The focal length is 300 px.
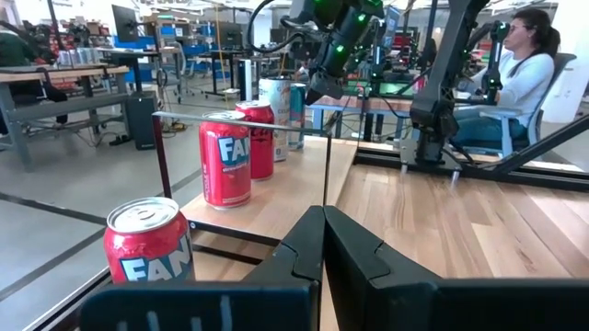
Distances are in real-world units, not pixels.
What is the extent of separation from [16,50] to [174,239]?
148.36 inches

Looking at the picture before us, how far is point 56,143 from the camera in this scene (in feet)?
11.251

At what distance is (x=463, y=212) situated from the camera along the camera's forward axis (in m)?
0.506

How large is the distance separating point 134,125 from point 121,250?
3.619 m

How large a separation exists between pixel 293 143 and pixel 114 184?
2490 mm

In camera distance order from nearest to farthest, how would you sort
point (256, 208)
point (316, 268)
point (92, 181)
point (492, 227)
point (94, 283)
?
point (316, 268) → point (94, 283) → point (256, 208) → point (492, 227) → point (92, 181)

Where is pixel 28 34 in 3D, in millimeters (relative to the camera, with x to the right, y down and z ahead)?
(-2615, -1302, 2878)

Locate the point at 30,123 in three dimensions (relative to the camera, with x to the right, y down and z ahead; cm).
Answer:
(-301.9, -50.4, 334.8)

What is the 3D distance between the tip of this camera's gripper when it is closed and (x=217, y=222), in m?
0.291

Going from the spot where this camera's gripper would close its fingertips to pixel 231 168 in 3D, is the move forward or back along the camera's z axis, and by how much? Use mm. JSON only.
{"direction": "forward", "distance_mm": 273}

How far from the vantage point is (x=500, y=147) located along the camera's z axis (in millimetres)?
1965

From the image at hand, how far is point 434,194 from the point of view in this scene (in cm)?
57.1

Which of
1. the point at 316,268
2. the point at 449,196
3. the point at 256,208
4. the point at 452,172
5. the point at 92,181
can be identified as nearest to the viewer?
the point at 316,268

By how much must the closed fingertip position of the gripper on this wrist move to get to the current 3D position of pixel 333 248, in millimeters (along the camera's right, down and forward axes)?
(0, 4, -25)

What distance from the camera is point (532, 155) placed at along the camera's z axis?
0.603 meters

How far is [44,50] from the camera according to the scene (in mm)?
2984

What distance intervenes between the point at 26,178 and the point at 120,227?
3.258 m

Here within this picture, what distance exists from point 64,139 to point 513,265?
4.506m

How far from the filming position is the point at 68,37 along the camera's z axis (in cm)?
349.6

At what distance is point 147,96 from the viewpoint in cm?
344.0

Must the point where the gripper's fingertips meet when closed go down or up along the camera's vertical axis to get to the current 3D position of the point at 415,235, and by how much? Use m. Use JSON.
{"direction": "down", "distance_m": 0.082}

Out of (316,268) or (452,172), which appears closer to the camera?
(316,268)

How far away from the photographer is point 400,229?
0.455 meters

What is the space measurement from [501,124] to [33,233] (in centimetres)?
304.9

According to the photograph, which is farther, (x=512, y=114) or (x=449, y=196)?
(x=512, y=114)

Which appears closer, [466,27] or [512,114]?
[466,27]

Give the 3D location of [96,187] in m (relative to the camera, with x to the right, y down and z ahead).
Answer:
(-1.690, 0.161, 2.491)
